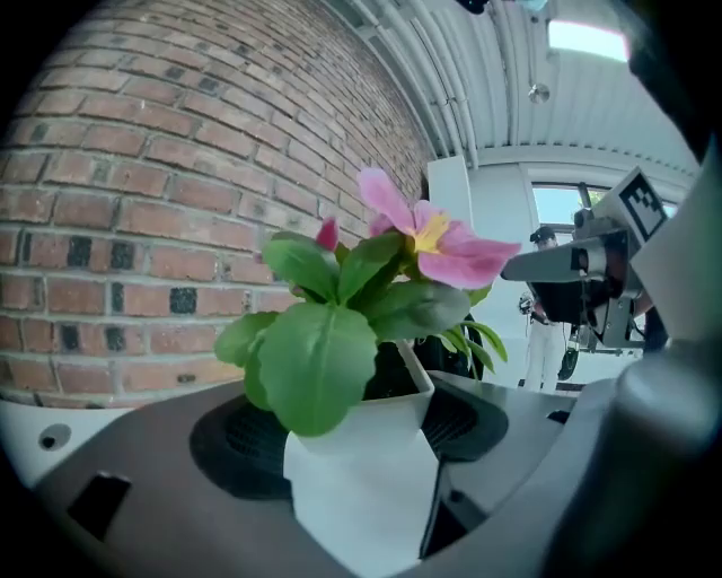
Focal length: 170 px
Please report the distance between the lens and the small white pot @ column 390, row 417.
0.062 metres

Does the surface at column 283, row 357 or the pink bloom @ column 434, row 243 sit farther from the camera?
the pink bloom @ column 434, row 243

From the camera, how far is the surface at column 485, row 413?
0.043 metres

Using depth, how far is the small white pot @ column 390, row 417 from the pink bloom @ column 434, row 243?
0.078 metres

